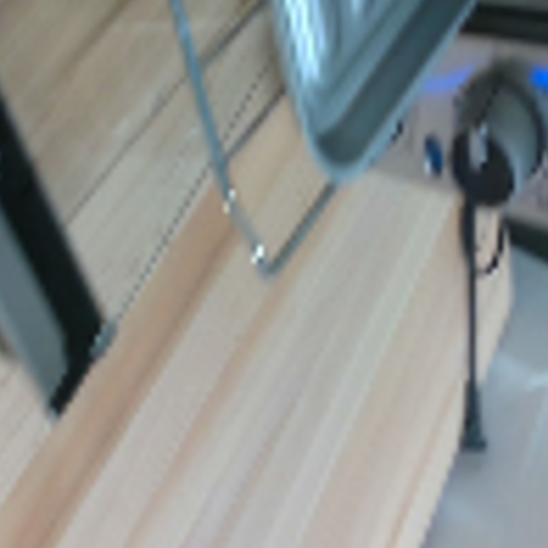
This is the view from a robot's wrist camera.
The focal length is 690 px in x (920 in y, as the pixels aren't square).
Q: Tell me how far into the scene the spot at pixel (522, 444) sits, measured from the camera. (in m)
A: 0.637m
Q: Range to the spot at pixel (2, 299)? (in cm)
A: 21.1cm
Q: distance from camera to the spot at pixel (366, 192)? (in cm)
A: 43.7cm
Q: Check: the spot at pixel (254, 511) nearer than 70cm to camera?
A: yes
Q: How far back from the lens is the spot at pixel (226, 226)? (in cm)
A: 34.2cm
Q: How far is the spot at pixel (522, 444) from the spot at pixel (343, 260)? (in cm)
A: 30.2cm
